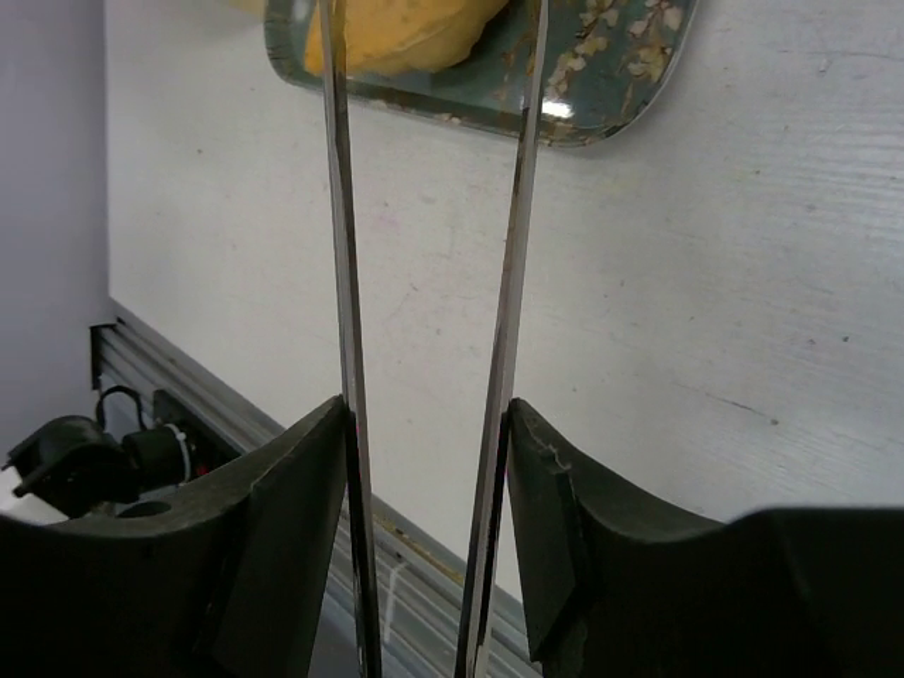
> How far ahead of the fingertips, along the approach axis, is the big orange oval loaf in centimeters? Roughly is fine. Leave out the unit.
20
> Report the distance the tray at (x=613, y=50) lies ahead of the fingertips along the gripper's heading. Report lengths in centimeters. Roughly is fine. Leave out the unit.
17
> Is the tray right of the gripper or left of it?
right
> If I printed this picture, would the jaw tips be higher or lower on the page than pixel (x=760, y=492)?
higher
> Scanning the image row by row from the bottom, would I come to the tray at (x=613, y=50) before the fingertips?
no
